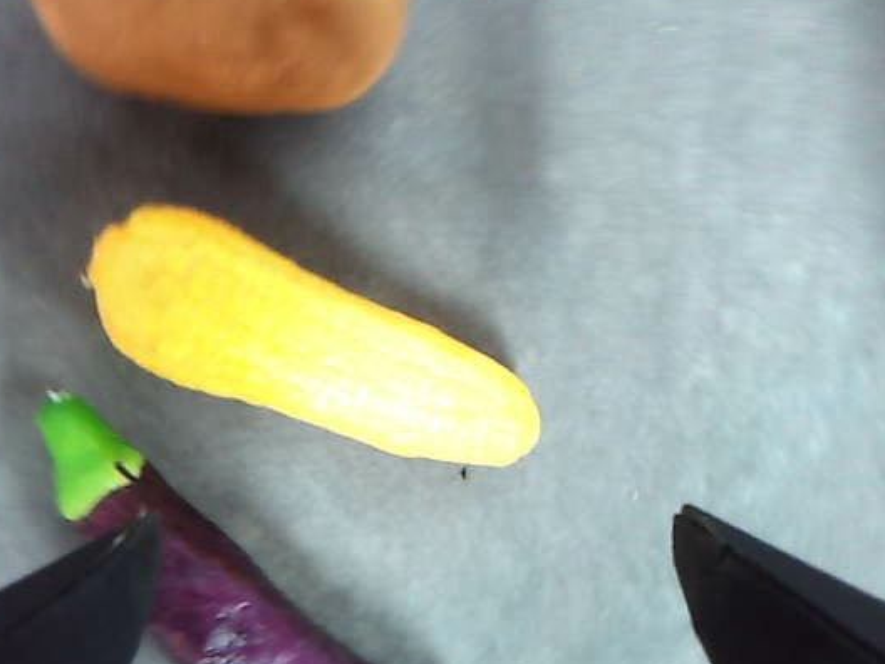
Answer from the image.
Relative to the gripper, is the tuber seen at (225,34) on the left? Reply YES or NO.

YES

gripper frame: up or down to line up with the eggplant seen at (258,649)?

Go down.

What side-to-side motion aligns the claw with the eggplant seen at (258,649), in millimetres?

43mm to the left, roughly.

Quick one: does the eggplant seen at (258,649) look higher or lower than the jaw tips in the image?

In the image, the eggplant seen at (258,649) appears lower than the jaw tips.

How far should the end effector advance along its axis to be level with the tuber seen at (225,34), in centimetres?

Estimated 8.0cm.

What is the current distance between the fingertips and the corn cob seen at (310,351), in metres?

Something like 0.080m.

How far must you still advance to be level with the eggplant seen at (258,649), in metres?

I'd say 0.051m.

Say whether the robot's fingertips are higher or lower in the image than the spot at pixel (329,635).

The robot's fingertips are higher in the image.

